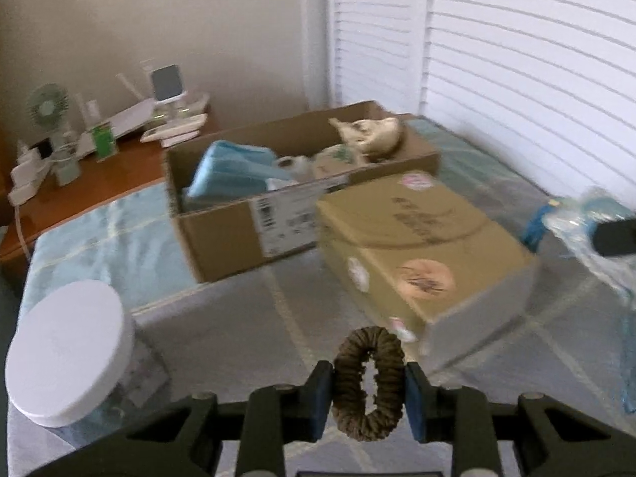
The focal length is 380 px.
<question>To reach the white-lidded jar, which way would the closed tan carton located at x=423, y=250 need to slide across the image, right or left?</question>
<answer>left</answer>
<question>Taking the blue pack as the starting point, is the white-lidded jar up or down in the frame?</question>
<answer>down</answer>
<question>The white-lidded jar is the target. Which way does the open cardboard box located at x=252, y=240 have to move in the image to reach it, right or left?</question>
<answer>left</answer>
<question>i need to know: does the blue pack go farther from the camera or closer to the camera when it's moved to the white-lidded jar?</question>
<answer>closer</answer>
